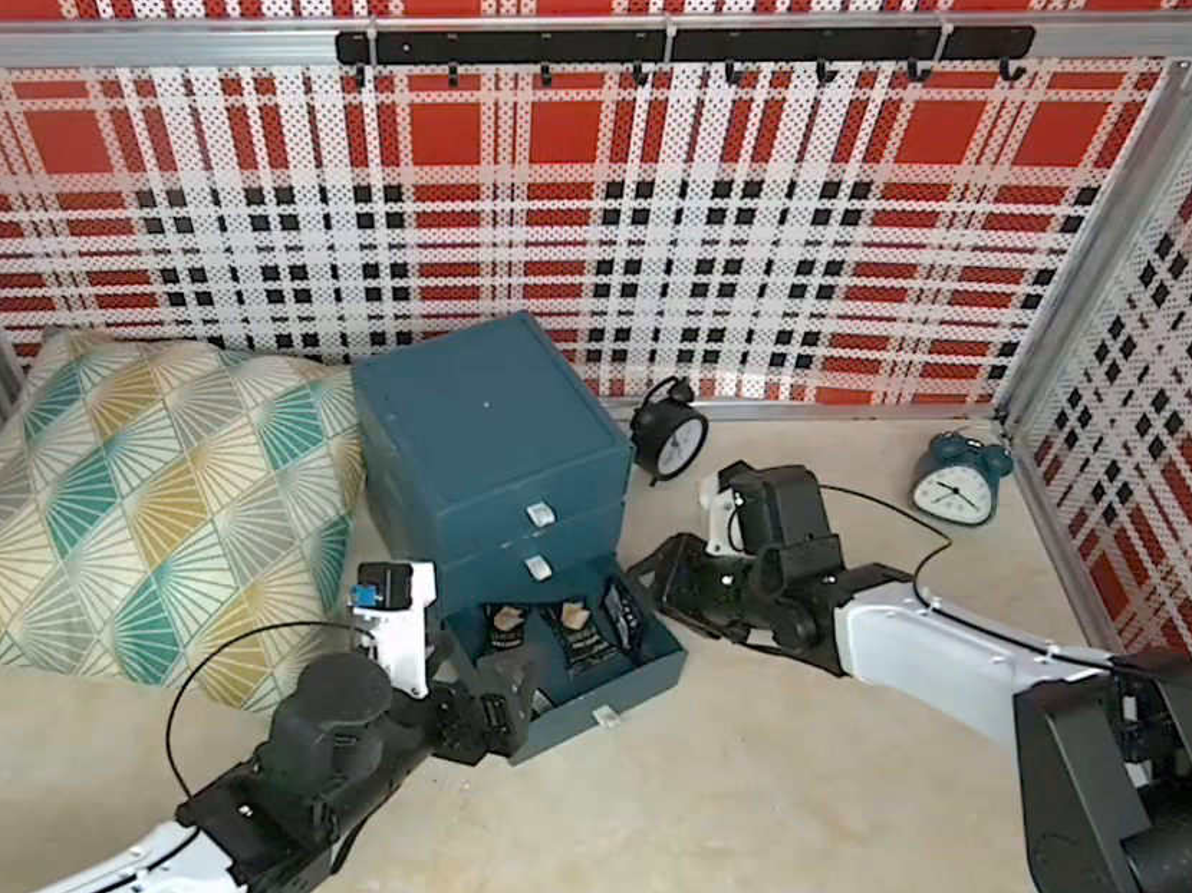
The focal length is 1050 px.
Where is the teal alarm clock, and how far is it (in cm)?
(958, 477), 109.8 cm
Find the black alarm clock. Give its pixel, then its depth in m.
(669, 432), 1.124 m
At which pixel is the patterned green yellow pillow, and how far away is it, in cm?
(168, 516), 94.3 cm
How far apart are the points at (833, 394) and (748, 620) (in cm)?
55.3
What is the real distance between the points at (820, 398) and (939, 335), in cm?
14.9
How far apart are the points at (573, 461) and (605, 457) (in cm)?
3.2
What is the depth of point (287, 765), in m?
0.616
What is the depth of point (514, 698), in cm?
74.4
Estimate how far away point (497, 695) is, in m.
0.706
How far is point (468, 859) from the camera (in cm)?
89.4
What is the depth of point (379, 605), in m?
0.700
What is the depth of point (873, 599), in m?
0.685
